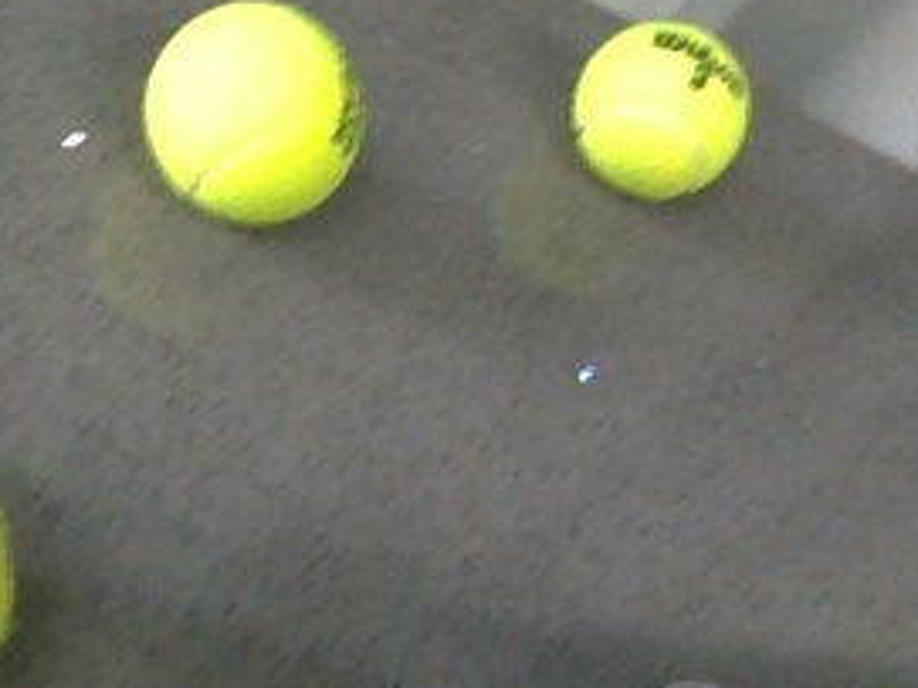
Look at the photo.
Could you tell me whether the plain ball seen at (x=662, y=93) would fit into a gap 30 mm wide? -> No.
